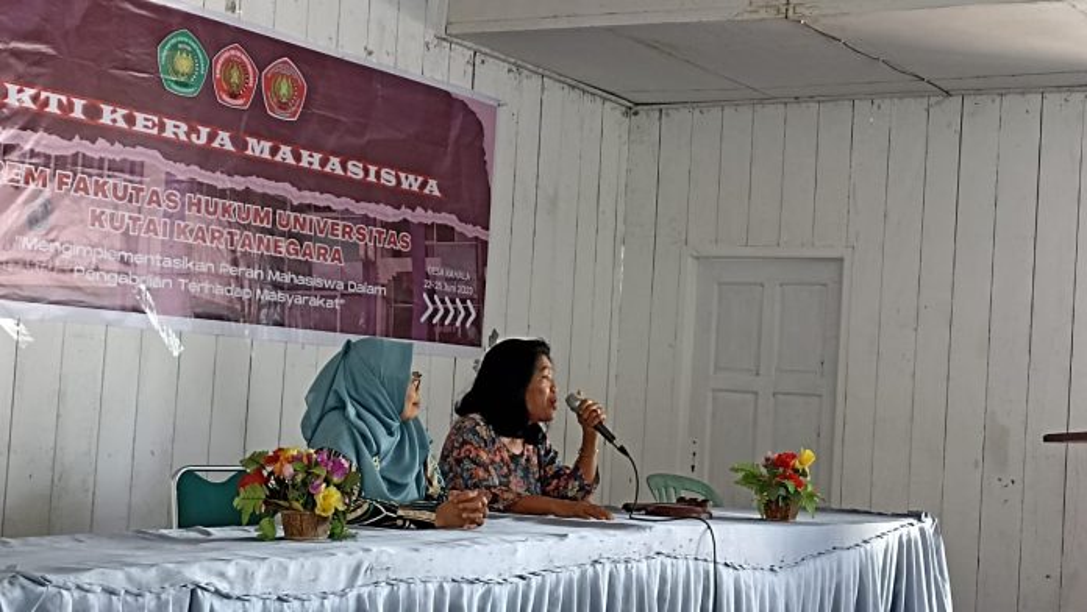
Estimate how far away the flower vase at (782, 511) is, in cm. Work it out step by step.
Opposite edges: (760, 509), (799, 510)
True size ≈ 12.7 cm
Apparent size = √((799 - 760)² + (510 - 509)²) = 39 px
Focal length ≈ 1610 px
Distance = focal length · true size / apparent size = 1610 · 12.7 / 39 = 524.3 cm
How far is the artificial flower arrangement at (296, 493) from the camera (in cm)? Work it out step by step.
Opposite edges: (236, 493), (358, 493)
True size ≈ 27.1 cm
Apparent size = 358 - 236 = 122 px
Distance = focal length · true size / apparent size = 1610 · 27.1 / 122 = 357.6 cm
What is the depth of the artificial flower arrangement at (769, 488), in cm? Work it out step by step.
Opposite edges: (736, 484), (814, 484)
True size ≈ 25.4 cm
Apparent size = 814 - 736 = 78 px
Distance = focal length · true size / apparent size = 1610 · 25.4 / 78 = 524.3 cm
